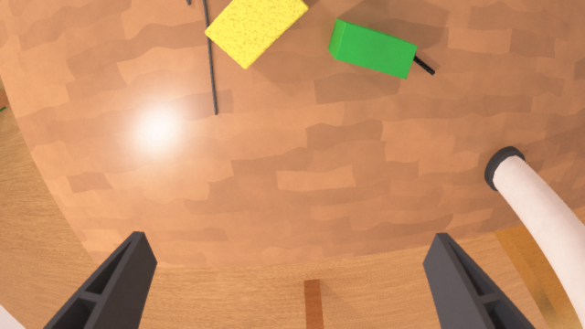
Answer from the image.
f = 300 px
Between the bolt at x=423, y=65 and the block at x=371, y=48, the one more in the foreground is the block.
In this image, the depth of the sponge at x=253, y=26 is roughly 0.315 m.
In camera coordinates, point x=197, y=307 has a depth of 1.875 m.
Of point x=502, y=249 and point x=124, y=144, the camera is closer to point x=124, y=144.
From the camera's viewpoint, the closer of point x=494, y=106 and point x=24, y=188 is point x=494, y=106.
